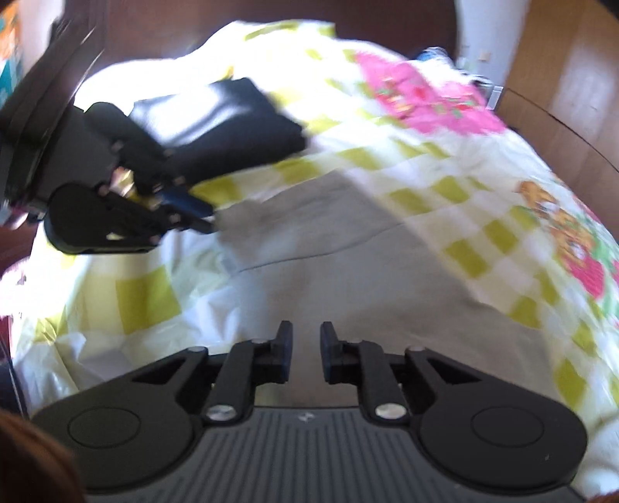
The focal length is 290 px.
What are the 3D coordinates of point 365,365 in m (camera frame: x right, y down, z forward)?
(0.017, 0.030, 0.078)

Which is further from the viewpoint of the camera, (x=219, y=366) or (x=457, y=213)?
(x=457, y=213)

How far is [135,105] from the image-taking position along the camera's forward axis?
319mm

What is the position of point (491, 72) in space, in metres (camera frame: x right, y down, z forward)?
(1.289, -1.306, 1.362)

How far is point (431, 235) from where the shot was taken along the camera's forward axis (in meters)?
0.318

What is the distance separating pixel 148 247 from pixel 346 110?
1.439 feet

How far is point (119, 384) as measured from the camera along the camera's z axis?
0.058 meters

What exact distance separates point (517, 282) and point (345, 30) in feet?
2.911

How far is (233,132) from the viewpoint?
33.2 centimetres

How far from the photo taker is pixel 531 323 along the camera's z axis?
0.246 meters

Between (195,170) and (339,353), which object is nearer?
(339,353)

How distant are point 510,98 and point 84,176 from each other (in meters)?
2.449

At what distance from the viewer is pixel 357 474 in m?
0.040

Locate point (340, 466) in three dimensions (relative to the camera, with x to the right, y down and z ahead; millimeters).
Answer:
(6, 37, 42)

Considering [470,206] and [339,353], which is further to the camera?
[470,206]

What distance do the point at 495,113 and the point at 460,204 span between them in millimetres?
2017

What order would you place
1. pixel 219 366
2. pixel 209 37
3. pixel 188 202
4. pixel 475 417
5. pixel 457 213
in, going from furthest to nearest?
pixel 209 37 → pixel 457 213 → pixel 188 202 → pixel 219 366 → pixel 475 417

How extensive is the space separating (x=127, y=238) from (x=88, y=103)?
426 millimetres

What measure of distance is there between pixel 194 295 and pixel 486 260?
329mm

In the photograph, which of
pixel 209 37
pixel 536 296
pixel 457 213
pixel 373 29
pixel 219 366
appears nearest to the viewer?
pixel 219 366

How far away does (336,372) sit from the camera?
88 mm

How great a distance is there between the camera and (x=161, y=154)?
0.185m

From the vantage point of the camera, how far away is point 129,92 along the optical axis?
1.252 ft
